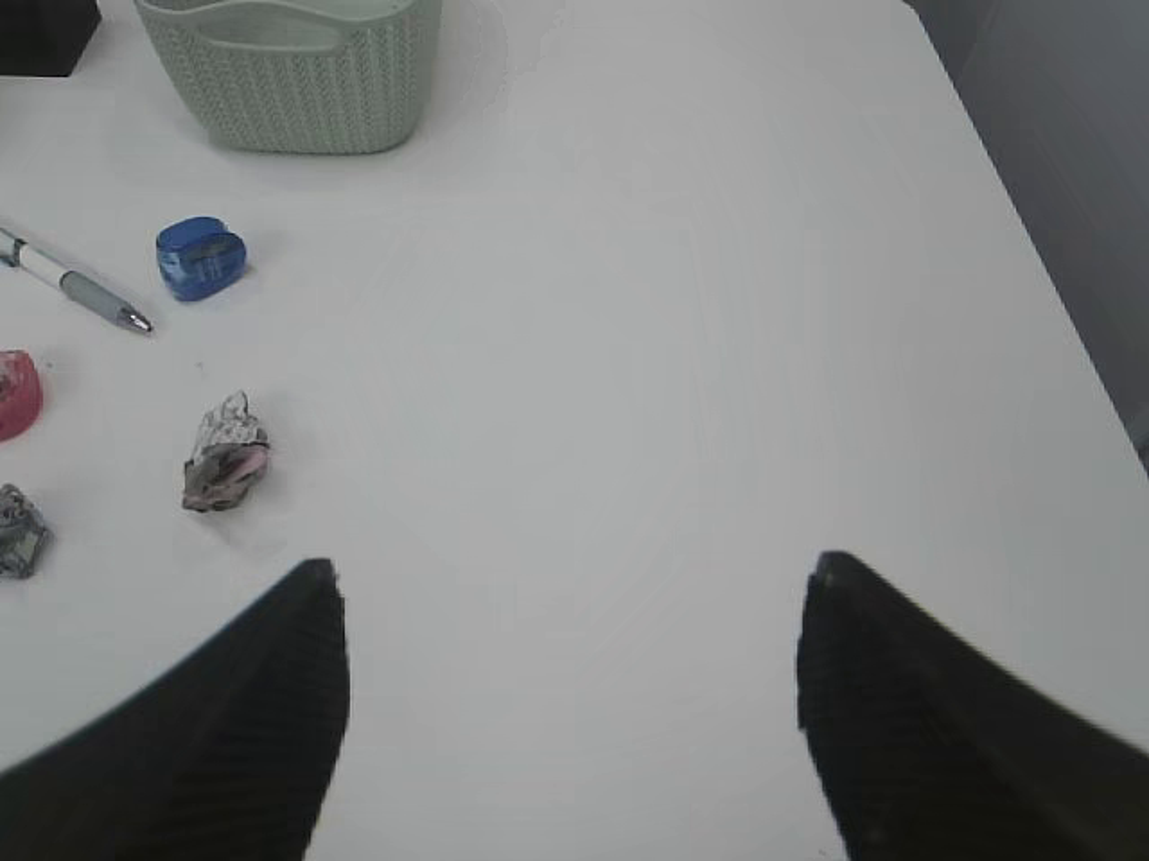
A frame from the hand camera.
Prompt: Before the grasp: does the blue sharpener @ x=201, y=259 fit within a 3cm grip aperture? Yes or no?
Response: no

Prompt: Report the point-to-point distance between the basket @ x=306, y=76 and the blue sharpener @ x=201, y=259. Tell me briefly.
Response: ~11.4cm

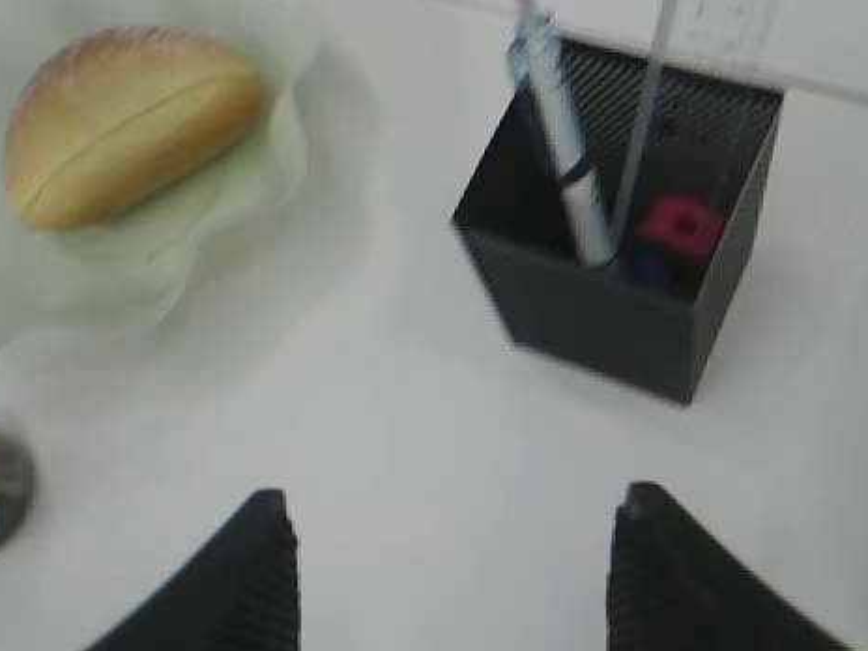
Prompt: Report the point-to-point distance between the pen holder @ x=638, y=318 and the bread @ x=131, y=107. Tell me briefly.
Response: ~22.4cm

